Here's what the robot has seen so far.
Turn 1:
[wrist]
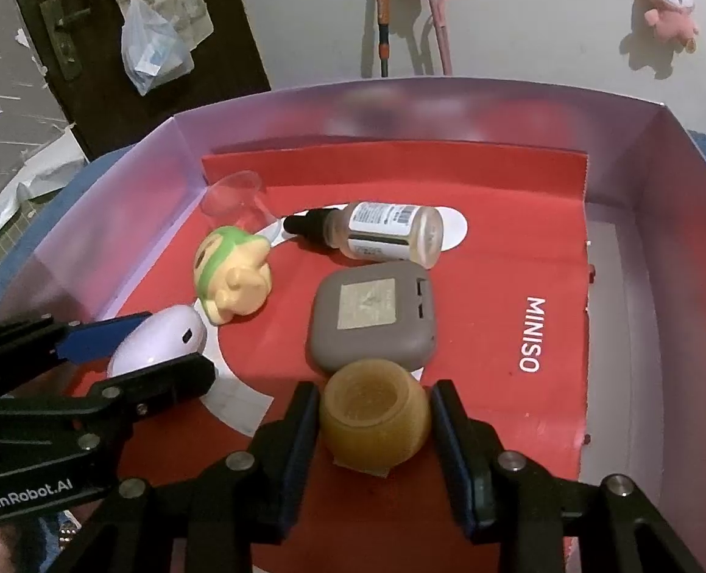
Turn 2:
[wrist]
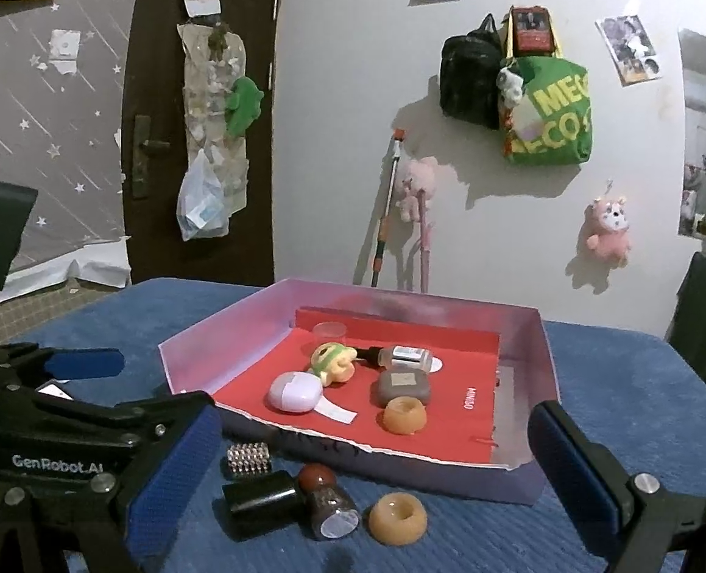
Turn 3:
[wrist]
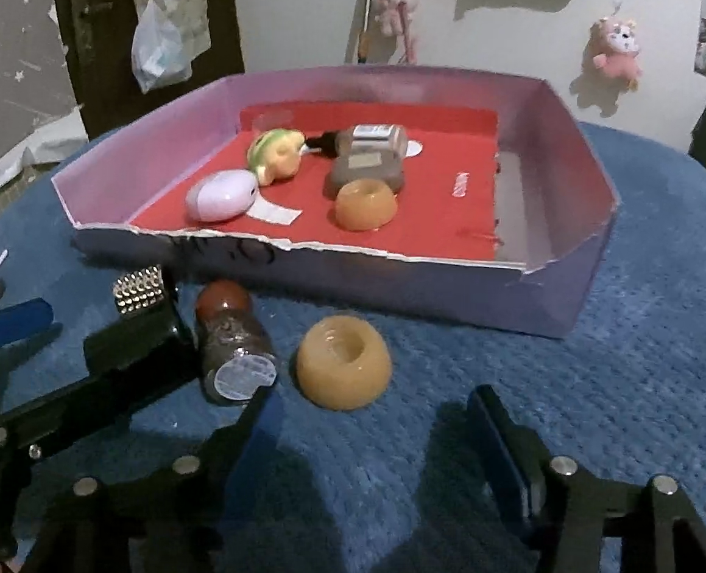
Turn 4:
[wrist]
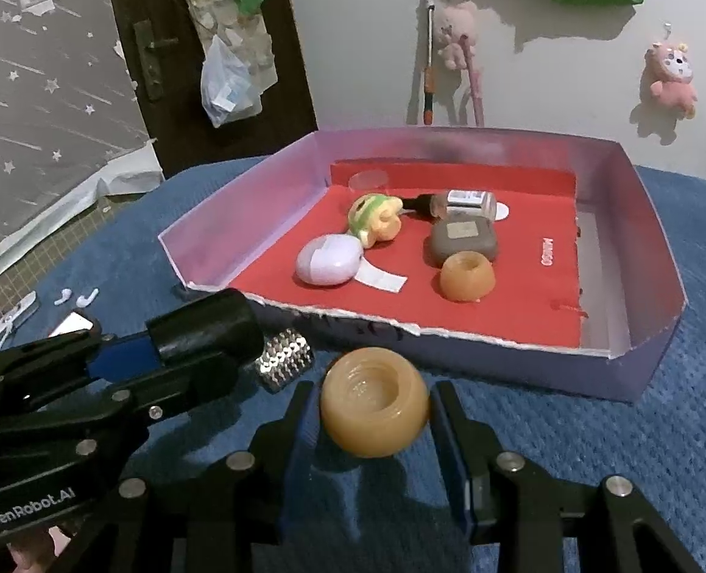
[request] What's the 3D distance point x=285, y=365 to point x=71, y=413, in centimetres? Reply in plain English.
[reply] Around 13 cm, point to point.
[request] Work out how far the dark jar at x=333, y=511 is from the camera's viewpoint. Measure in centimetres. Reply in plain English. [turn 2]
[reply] Its depth is about 19 cm.
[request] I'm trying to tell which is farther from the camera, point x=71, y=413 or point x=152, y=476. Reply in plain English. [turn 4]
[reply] point x=152, y=476
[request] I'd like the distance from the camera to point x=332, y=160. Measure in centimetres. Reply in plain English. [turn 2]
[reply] That's 153 cm.
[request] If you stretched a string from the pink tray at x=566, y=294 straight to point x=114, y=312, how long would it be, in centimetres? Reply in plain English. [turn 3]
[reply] ~23 cm
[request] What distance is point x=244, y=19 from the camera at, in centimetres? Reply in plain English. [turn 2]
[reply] It's roughly 123 cm from the lens.
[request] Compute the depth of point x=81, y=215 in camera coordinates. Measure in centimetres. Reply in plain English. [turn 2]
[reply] It's about 78 cm away.
